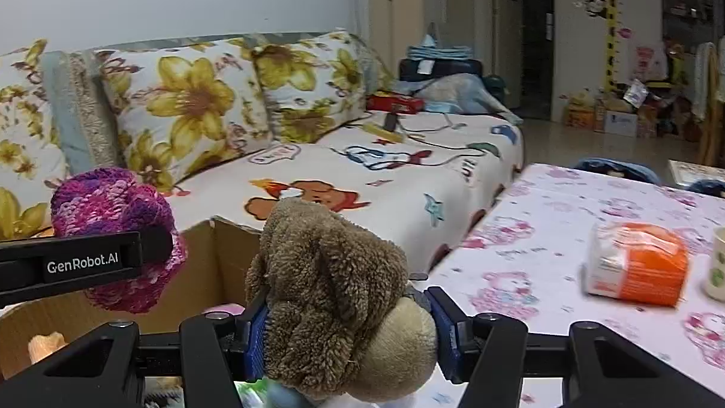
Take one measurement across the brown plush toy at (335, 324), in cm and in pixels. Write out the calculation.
Real size: about 4.4 cm
Endpoints: (302, 393), (378, 237)
Apparent size = sqrt((378 - 302)^2 + (393 - 237)^2) = 174 px
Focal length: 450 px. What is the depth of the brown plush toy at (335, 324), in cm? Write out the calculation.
Distance = focal length * real size / apparent size = 450 * 4.4 / 174 = 11.4 cm
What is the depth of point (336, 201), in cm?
101.9
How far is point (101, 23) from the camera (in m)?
1.08
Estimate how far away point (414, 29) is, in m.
2.96
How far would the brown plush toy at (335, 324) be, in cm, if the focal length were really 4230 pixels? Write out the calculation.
Distance = focal length * real size / apparent size = 4230 * 4.4 / 174 = 107.0 cm
